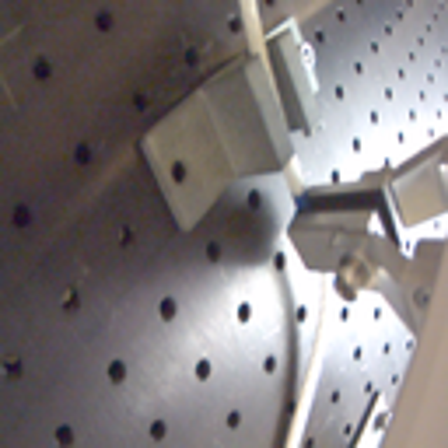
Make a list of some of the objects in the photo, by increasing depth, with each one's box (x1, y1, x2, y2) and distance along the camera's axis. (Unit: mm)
gray metal bracket: [144, 56, 294, 231], 127 mm
white cable: [284, 154, 304, 196], 141 mm
white cable: [284, 276, 329, 448], 158 mm

